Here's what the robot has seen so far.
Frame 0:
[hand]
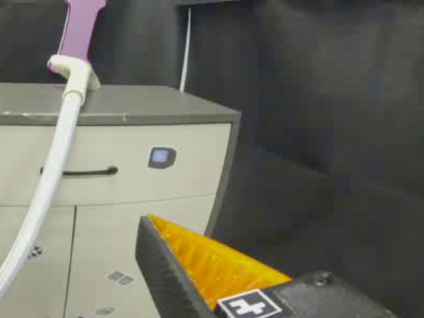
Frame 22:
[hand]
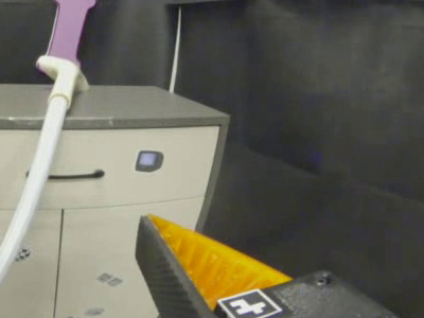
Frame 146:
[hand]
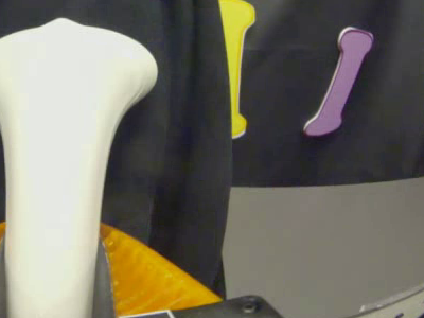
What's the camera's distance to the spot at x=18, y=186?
11.0 cm

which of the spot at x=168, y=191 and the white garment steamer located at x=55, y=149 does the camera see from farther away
the spot at x=168, y=191

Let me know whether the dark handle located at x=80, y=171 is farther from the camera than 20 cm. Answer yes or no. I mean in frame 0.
yes

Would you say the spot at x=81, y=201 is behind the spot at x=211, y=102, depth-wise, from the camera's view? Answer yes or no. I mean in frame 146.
no

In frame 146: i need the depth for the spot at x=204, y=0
24.9 cm

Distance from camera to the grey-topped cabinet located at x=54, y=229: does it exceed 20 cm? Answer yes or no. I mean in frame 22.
yes

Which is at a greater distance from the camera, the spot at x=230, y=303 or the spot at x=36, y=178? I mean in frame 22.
the spot at x=36, y=178

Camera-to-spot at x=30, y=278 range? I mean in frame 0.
52.6 cm

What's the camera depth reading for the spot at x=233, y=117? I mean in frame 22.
91.4 cm

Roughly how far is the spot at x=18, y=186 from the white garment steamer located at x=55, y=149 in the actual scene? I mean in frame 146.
2.2 cm

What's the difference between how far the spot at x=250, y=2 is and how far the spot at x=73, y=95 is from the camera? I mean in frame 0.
37.3 cm

